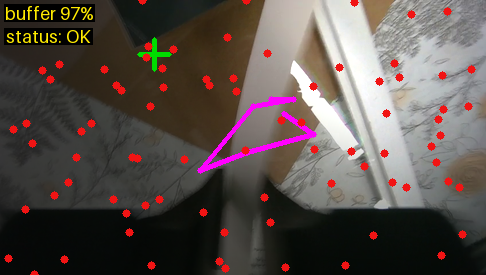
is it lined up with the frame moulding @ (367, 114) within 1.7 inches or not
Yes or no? No.
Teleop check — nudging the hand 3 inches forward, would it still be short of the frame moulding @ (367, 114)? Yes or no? No.
